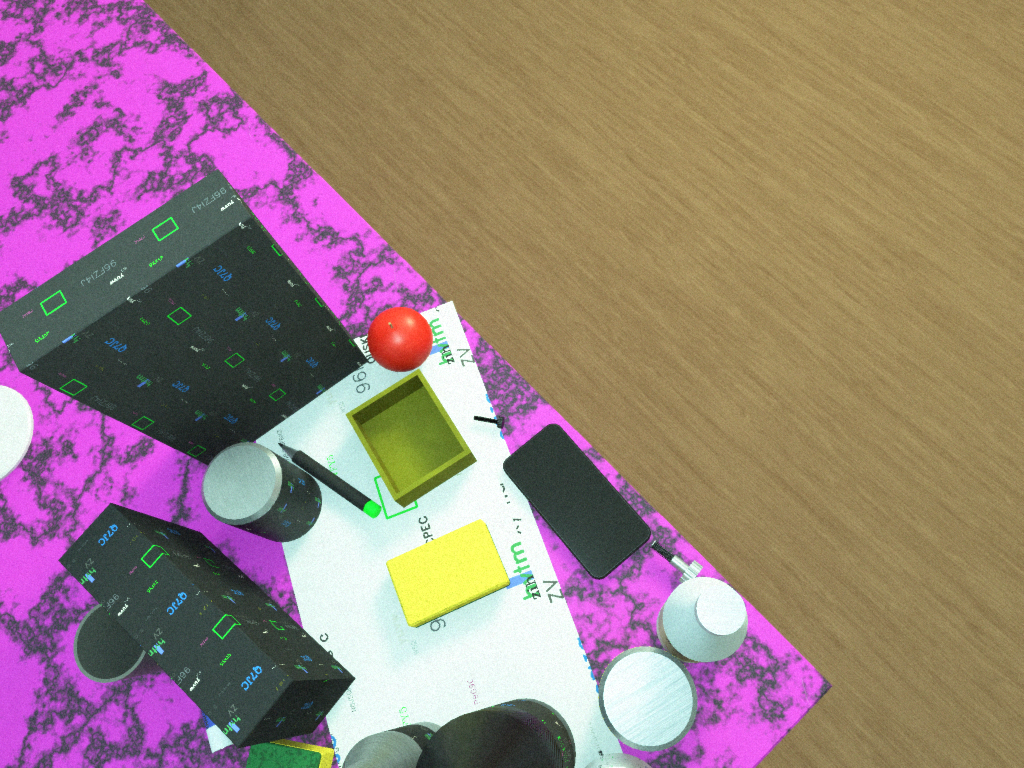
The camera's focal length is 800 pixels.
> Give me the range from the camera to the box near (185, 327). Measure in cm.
around 62.4cm
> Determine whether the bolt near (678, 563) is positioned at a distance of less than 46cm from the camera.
no
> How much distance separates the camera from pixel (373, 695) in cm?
around 73.0cm
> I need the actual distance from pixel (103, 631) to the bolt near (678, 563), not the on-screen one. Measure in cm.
around 52.1cm
